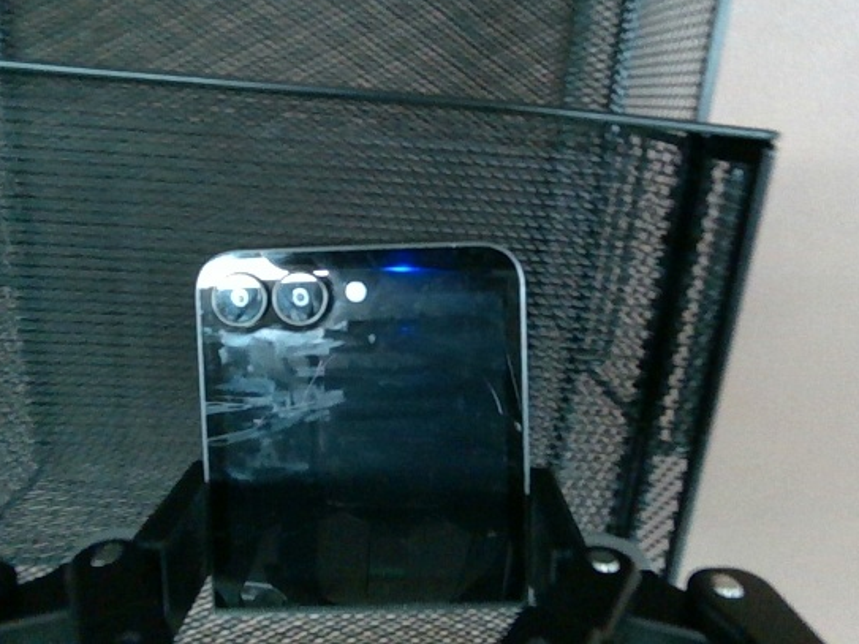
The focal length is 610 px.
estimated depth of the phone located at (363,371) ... 0.142m.
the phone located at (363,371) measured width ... 0.075m.
